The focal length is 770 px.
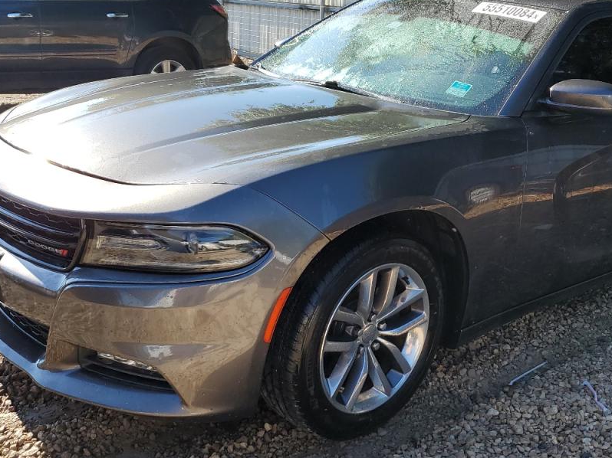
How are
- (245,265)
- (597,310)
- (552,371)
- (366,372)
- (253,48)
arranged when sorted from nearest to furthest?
(245,265)
(366,372)
(552,371)
(597,310)
(253,48)

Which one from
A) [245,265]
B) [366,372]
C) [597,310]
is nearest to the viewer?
[245,265]

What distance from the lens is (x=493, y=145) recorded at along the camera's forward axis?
2.94 metres

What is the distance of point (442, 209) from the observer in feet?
9.13

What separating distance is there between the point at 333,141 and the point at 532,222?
0.96 m

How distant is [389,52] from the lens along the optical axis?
3.61 meters

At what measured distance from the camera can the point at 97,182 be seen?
2487mm

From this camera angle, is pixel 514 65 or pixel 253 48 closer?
pixel 514 65

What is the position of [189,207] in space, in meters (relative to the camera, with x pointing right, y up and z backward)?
(-0.34, 0.07, -2.32)

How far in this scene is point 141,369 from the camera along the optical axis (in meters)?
2.51

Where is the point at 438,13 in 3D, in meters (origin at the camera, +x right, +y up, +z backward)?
(0.65, 1.06, -3.69)

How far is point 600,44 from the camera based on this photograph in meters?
3.46

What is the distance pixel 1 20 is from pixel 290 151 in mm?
6186

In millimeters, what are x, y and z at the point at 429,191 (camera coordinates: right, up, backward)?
(445, 134, -2725)

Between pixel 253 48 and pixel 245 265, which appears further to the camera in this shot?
pixel 253 48

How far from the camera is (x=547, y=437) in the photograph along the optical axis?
2.88 m

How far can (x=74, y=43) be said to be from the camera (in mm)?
8132

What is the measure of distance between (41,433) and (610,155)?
258 cm

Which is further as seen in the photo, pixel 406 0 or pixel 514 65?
pixel 406 0

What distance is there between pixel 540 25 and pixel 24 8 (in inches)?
239

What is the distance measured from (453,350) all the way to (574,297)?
0.66 meters

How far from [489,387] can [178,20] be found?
21.3 ft

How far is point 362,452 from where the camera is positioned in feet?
9.18
